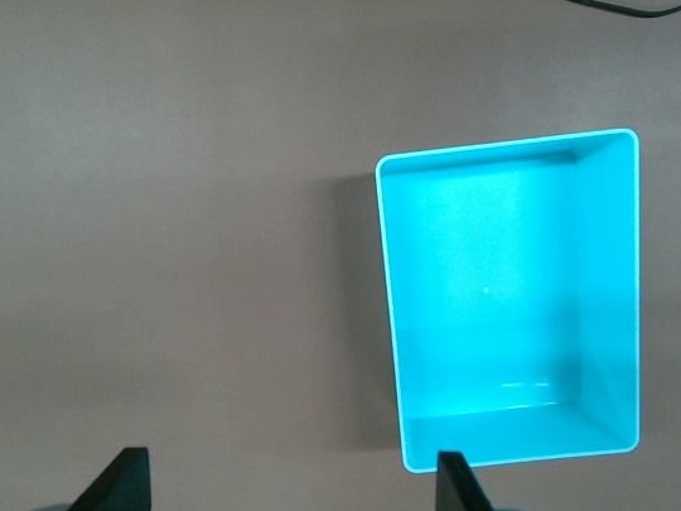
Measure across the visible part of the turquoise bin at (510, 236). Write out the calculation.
Real size ≈ 25.1 cm
Edges: (390, 313), (638, 289)
Size in the image = √((638 - 390)² + (313 - 289)²) = 249 px
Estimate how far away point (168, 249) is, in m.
0.561
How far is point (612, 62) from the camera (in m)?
0.517
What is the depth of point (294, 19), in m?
0.517
